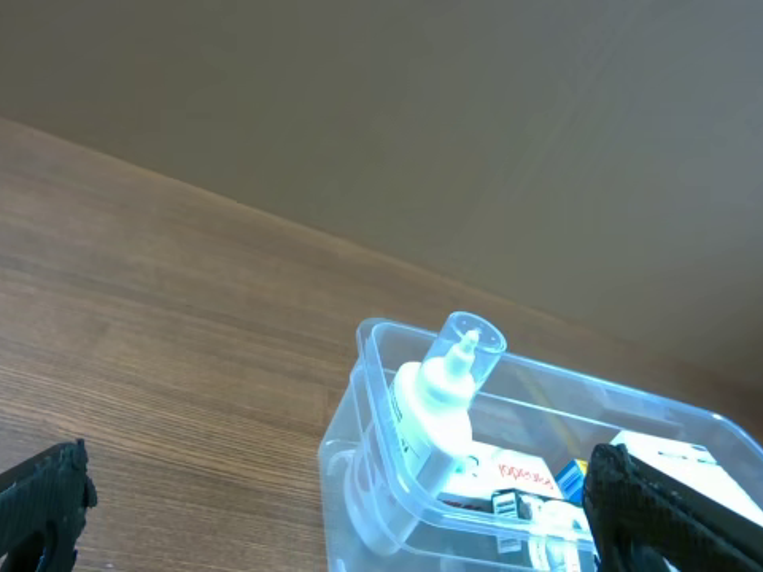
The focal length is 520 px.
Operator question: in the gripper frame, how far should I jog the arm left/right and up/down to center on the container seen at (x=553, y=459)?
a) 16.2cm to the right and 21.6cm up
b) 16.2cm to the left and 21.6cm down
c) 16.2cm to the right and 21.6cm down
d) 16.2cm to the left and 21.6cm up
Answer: c)
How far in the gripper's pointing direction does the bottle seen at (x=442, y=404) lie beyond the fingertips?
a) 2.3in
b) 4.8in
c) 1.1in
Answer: b)
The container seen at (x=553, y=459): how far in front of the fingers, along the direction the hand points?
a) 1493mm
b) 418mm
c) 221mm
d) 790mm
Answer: c)
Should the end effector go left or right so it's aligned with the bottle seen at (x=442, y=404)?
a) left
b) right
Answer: b)
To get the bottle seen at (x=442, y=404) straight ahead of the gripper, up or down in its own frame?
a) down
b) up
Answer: a)
